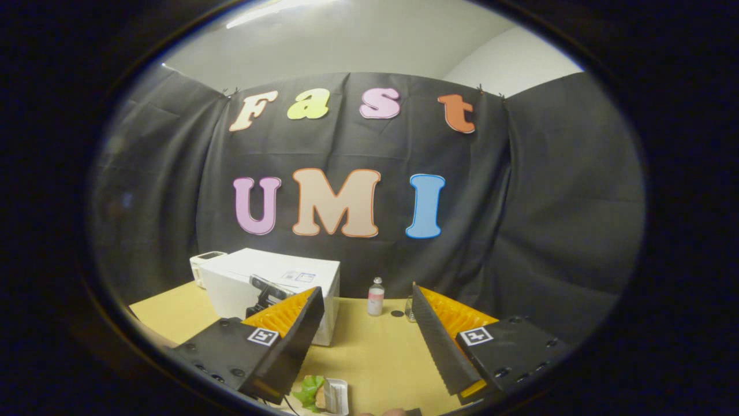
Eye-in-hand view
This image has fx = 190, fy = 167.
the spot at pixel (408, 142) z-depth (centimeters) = 72.3
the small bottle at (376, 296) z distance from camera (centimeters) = 61.5
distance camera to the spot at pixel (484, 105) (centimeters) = 68.4
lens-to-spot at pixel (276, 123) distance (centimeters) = 71.0
